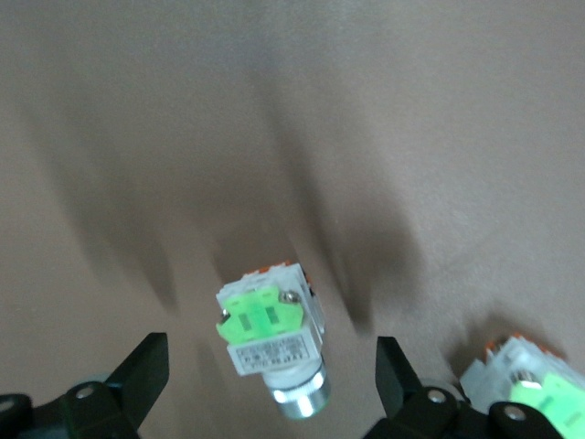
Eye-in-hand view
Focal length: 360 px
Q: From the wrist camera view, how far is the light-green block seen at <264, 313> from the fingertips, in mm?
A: 41 mm
